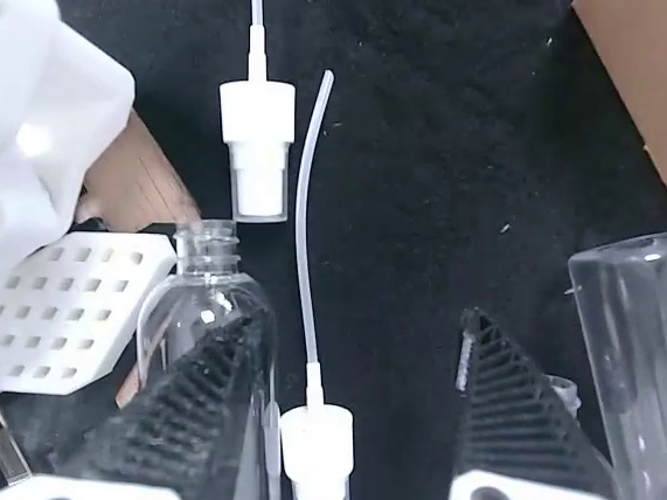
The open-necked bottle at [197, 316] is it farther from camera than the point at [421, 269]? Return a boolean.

False

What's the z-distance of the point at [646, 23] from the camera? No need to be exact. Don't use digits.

Sixteen centimetres.

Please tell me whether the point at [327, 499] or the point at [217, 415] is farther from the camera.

The point at [327, 499].

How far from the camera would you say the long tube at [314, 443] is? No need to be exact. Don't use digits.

Sixteen centimetres.

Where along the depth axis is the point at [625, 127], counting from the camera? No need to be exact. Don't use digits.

Eighteen centimetres.

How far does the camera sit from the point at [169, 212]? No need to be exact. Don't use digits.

Eighteen centimetres.

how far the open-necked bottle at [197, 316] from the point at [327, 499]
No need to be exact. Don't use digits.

Seven centimetres.

